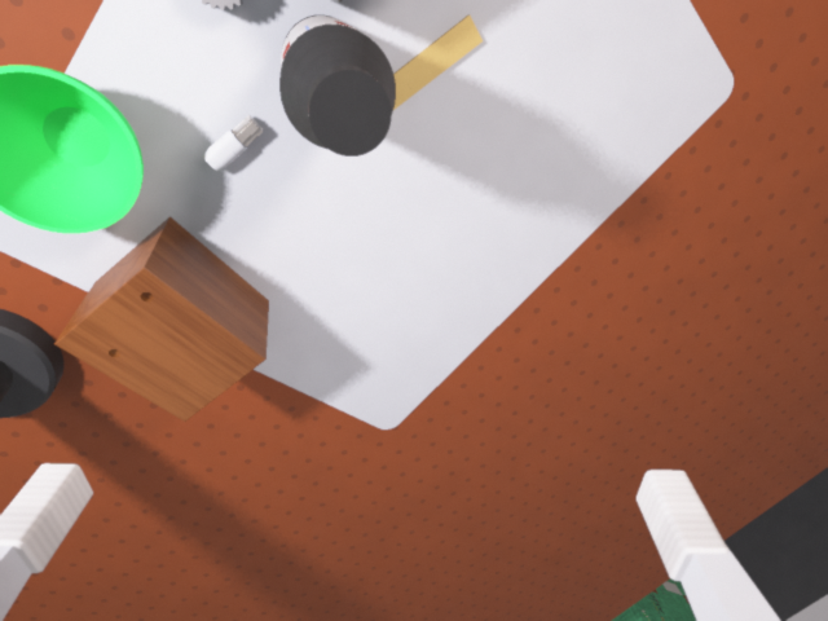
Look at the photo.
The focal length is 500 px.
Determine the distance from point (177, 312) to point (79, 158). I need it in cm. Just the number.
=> 11.7
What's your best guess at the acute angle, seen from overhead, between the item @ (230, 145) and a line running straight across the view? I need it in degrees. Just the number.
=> 36
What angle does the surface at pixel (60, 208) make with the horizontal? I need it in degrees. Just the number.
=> 65
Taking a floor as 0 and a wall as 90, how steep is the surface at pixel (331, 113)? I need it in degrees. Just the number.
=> 0
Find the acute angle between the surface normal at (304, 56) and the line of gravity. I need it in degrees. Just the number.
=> 68
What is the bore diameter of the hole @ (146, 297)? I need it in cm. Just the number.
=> 0.7
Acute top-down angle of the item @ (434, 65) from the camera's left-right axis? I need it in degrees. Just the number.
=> 34
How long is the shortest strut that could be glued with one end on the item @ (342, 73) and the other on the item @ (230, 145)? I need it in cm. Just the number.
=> 3.1
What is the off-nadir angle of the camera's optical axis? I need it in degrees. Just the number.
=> 35
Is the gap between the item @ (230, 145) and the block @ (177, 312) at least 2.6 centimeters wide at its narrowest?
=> Yes
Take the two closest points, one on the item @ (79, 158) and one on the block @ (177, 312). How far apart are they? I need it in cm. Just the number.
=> 2.3
